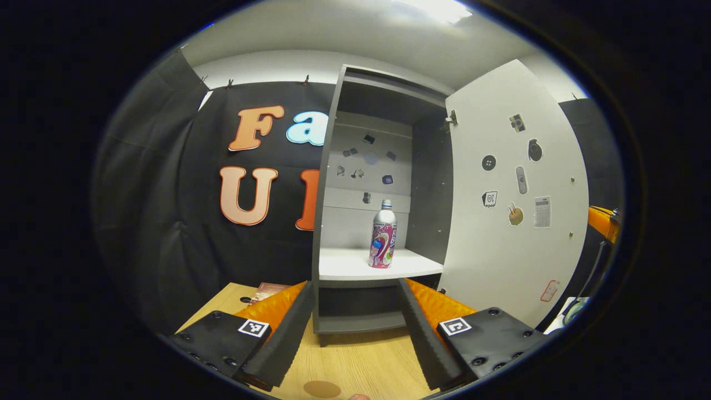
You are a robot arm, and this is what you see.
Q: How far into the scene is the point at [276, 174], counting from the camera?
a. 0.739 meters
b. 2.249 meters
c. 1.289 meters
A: a.
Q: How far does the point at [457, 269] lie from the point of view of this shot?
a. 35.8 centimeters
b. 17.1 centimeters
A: a.
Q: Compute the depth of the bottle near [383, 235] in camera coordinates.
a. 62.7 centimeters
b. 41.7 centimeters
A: b.
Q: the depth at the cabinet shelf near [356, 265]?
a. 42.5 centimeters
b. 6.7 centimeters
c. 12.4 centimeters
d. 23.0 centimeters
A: a.
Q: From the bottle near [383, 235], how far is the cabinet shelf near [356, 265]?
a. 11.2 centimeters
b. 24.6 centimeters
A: a.
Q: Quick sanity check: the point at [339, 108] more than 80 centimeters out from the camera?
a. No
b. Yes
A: a.
